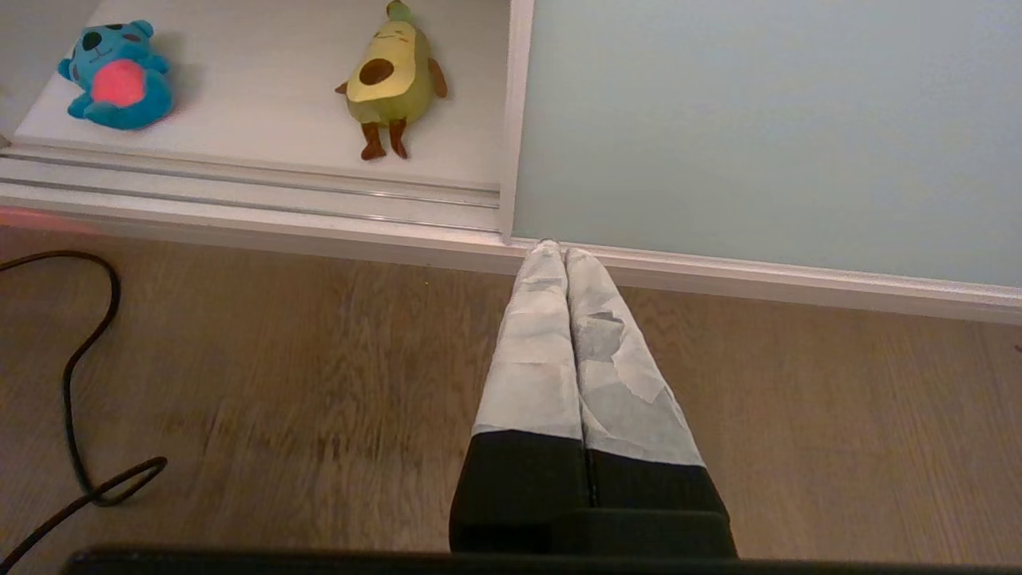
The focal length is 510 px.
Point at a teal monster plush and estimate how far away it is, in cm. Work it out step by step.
Location: (115, 77)
Endpoints: (76, 83), (167, 70)
Size in pixels = sqrt((167 - 76)^2 + (83 - 70)^2) = 92 px
Physical size ≈ 12.7 cm
Distance = focal length * physical size / size in pixels = 510 * 12.7 / 92 = 70.4 cm
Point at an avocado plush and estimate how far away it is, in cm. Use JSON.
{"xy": [390, 77], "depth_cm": 72.7}
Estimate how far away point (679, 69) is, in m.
0.474
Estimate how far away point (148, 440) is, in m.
0.667
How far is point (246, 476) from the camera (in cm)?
65.8
